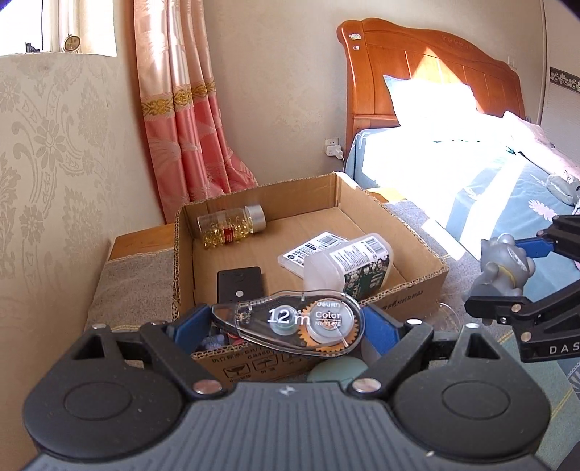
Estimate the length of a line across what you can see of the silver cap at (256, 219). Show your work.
True size: about 3.8 cm
Edges: (252, 205), (260, 231)
Size in the image = sqrt((260 - 252)^2 + (231 - 205)^2) = 27 px
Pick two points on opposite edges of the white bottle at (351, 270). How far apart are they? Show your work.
True size: about 9.3 cm
Edges: (304, 286), (392, 257)
Size in the image = sqrt((392 - 304)^2 + (286 - 257)^2) = 93 px
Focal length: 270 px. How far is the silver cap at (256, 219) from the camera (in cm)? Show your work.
Depth = focal length * true size / size in the image = 270 * 3.8 / 27 = 38.0 cm
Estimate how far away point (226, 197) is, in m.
0.374
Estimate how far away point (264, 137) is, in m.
1.350
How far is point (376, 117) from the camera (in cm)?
122.4
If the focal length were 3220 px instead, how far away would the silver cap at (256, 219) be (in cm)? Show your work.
Depth = focal length * true size / size in the image = 3220 * 3.8 / 27 = 453.2 cm
